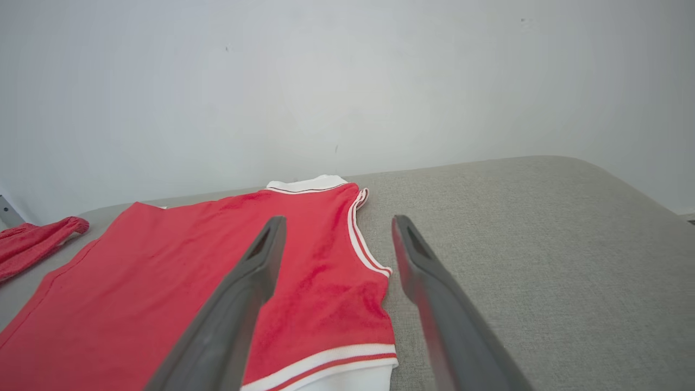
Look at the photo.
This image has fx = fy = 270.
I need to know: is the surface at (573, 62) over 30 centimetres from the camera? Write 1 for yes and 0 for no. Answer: 1
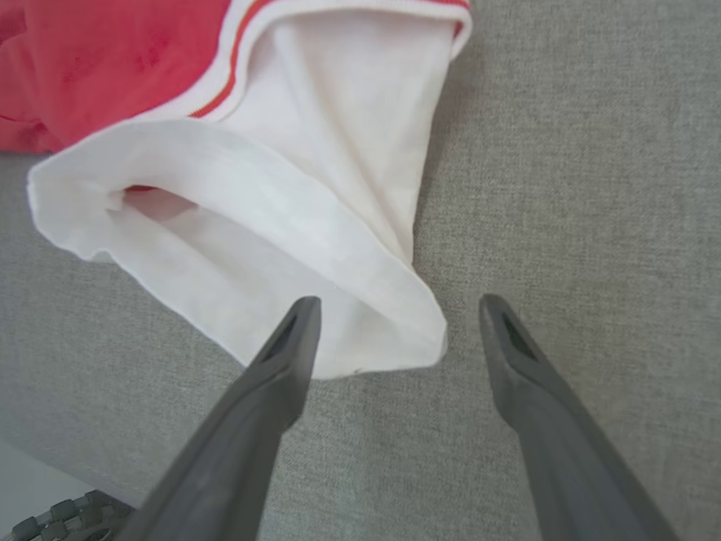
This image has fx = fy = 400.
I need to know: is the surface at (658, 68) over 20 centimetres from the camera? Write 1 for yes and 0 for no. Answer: 0
